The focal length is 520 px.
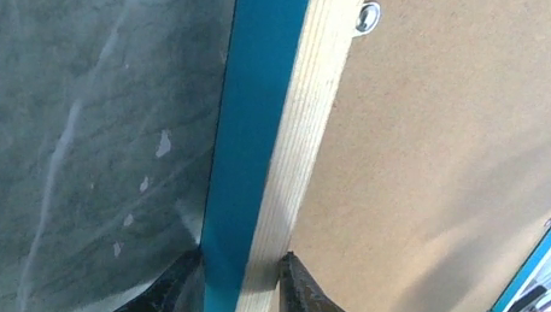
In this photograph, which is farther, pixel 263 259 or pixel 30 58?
pixel 263 259

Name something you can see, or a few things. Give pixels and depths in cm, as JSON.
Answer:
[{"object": "turquoise-and-wood rail", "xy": [285, 53], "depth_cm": 10.5}]

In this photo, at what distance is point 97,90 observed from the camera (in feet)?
0.323

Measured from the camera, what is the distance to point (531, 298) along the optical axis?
24.29 inches

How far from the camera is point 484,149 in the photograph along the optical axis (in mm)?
250

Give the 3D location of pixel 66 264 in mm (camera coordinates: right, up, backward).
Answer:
(-49, -25, -118)

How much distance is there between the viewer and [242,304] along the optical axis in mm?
147

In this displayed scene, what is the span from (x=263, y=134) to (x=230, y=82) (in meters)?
0.014

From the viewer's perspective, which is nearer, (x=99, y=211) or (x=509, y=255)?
(x=99, y=211)

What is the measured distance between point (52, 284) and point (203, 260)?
3.7cm

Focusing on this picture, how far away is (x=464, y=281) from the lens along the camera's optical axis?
0.385 metres

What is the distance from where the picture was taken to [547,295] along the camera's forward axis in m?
0.734

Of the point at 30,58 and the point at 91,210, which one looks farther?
the point at 91,210

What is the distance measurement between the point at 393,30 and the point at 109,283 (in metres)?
0.102

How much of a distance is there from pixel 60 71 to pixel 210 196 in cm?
5.5

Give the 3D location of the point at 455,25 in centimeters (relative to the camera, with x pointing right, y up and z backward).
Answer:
(5.6, 4.0, -16.7)

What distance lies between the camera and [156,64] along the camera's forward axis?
0.104 m

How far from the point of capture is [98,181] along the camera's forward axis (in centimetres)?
11.1
